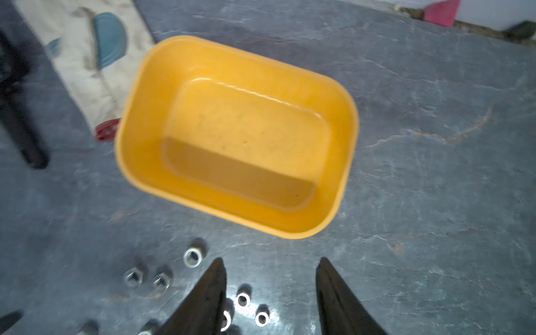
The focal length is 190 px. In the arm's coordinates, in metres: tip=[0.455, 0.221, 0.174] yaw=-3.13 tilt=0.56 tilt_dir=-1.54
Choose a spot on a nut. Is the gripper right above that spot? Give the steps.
Nut: pixel (133, 278)
Going straight down, the gripper lands at: (271, 223)
Error right in the image ≈ -0.184 m
Error up in the image ≈ -0.078 m
Image right, in the arm's axes = (cos(yaw), sin(yaw)) = (cos(-3.13), sin(-3.13)) = (-1.000, -0.012)
Image up, in the arm's axes = (-sin(yaw), cos(yaw)) = (0.012, -1.000)
Move = error right * image right + error up * image up = -0.184 * (-1.000, -0.012) + (-0.078) * (0.012, -1.000) = (0.183, 0.080) m
Goal = tip + move = (0.455, 0.221) + (0.183, 0.080) = (0.638, 0.301) m
Length of the move = sqrt(0.183^2 + 0.080^2) = 0.200 m
Lined up (within 0.02 m)? 0.200 >= 0.02, so no
